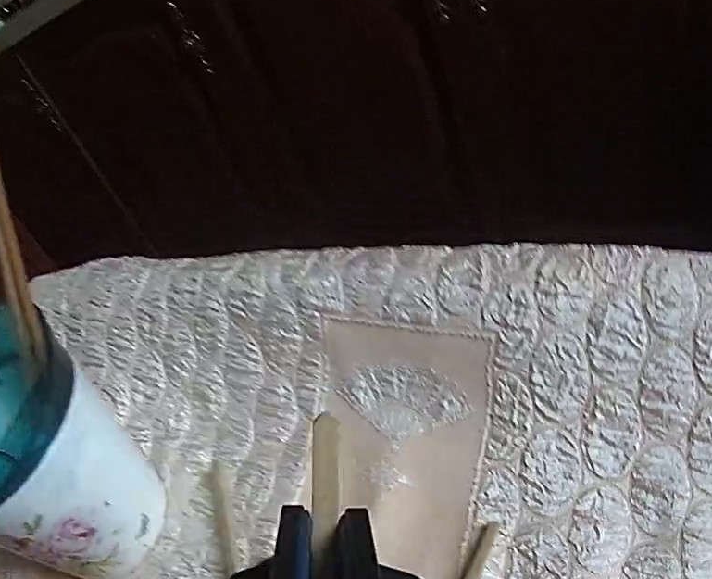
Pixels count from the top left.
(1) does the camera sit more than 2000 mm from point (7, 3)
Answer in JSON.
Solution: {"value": false}
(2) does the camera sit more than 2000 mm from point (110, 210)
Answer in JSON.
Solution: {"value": false}
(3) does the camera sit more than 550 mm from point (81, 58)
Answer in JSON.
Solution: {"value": true}
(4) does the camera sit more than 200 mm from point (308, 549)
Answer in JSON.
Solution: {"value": false}
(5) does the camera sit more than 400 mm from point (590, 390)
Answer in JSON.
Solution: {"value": false}
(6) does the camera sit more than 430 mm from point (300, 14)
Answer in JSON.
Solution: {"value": true}
